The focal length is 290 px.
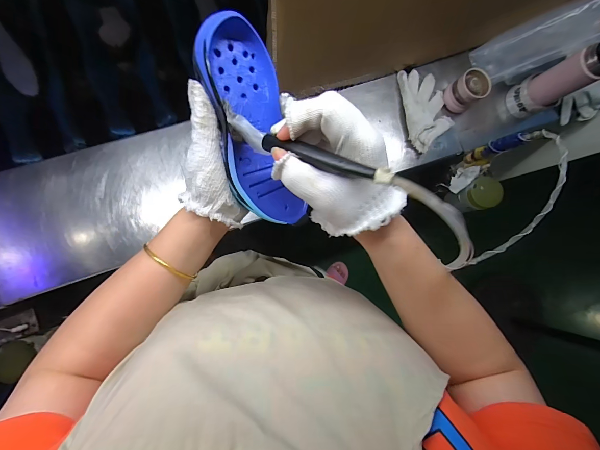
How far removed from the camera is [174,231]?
0.950 feet

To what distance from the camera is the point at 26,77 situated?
59.7 cm

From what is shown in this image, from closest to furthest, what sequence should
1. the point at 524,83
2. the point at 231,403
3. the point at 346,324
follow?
the point at 231,403 < the point at 346,324 < the point at 524,83

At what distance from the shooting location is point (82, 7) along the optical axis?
61.5 centimetres

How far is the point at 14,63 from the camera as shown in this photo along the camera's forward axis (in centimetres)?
58.7

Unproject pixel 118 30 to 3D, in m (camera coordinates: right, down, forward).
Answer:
(-0.358, -0.382, 0.574)

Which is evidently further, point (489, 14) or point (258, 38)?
point (489, 14)

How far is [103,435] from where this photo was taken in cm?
16.4

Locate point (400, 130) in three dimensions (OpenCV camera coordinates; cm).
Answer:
(22.4, -21.0, 65.0)

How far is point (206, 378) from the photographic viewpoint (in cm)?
18.8

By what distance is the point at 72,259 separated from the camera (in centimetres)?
55.6

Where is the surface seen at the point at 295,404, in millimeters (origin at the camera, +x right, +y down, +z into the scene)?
(-3, 112, 182)

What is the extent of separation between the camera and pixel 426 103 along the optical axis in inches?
25.59

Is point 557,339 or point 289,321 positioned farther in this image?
point 557,339

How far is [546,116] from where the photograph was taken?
718mm

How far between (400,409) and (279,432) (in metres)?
0.07

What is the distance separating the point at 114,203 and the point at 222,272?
0.29m

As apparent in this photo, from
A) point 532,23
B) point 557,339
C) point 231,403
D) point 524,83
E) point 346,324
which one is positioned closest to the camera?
point 231,403

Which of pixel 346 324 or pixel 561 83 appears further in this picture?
pixel 561 83

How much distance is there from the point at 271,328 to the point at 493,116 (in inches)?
30.72

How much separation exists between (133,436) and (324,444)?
0.344 ft

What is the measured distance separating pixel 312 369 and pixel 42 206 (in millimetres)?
627

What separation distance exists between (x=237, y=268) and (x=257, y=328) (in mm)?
220
